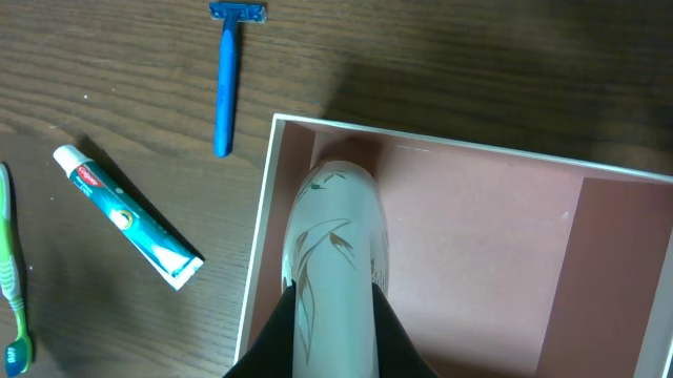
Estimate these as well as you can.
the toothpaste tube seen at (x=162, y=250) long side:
5.7 inches.
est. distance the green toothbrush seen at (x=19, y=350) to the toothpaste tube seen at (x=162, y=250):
6.7 inches.
